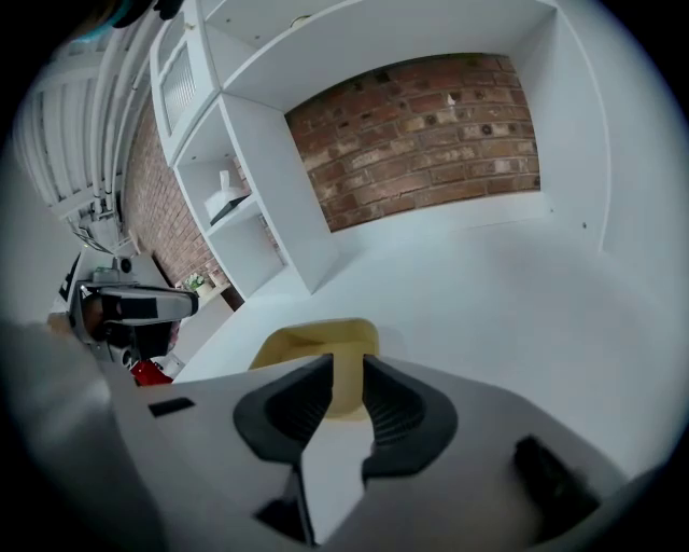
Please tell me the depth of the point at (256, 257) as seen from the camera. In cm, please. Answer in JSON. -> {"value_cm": 55.0}
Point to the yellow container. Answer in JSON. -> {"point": [312, 340]}
